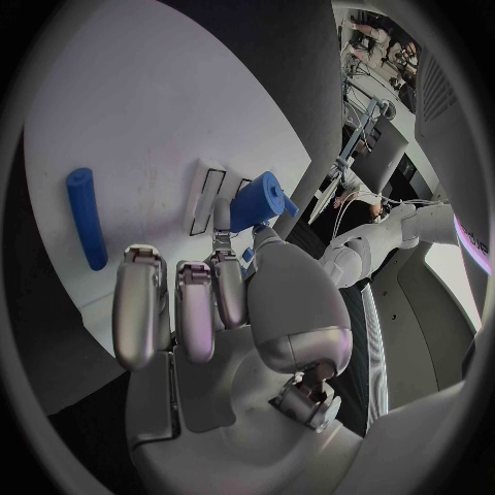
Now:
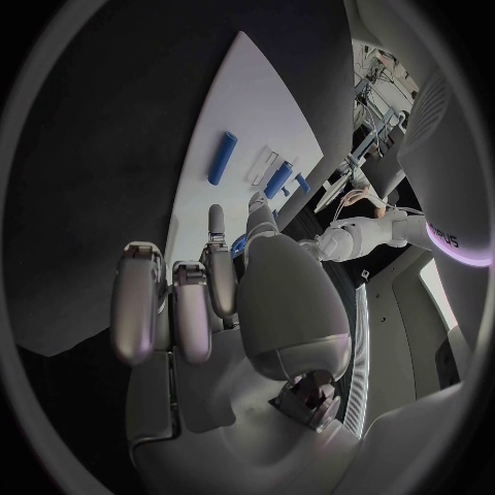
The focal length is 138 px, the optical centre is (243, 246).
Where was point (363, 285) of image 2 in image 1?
[368, 285]
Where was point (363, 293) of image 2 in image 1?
[369, 293]
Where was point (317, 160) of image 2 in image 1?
[304, 169]
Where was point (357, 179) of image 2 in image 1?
[348, 181]
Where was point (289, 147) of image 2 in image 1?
[254, 156]
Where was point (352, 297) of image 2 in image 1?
[358, 300]
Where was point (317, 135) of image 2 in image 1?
[299, 131]
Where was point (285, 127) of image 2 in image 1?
[232, 118]
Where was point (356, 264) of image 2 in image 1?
hidden
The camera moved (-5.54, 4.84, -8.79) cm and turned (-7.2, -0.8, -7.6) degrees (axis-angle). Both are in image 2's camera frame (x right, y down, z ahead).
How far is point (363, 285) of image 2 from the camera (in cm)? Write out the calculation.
Same point in image 1: (368, 285)
Lens distortion: too large to triangulate
Estimated depth ≈ 231.9 cm
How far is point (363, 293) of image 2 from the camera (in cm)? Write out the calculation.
Same point in image 1: (369, 293)
Lens distortion: too large to triangulate
Estimated depth ≈ 218.5 cm
